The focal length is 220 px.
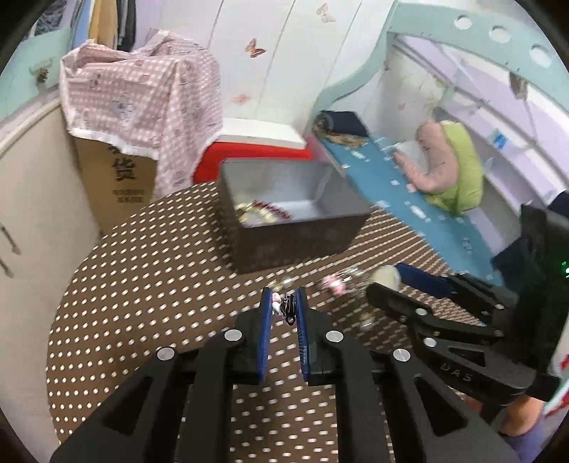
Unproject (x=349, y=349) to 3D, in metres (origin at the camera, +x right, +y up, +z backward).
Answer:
(0.023, -0.039, -0.069)

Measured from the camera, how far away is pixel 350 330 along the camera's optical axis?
0.641 feet

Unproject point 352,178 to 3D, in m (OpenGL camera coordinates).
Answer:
(0.335, 0.299, -1.036)

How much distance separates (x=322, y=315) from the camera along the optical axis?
0.092m

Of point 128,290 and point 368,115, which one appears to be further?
point 368,115

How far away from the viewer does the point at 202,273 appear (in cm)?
19.5

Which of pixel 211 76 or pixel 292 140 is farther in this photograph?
pixel 292 140

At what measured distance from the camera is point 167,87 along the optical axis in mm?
451

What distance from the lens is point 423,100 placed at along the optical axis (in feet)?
4.466

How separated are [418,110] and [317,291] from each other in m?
2.052

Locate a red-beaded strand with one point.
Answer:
[277,209]

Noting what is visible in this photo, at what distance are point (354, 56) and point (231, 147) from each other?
1.064 m

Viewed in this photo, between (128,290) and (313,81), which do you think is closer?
(128,290)

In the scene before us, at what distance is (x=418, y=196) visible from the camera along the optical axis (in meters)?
1.200

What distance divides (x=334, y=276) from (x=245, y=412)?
6.04 inches

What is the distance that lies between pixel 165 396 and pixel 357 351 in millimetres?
65

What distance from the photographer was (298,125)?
144.1 centimetres

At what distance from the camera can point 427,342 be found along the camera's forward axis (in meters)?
0.090
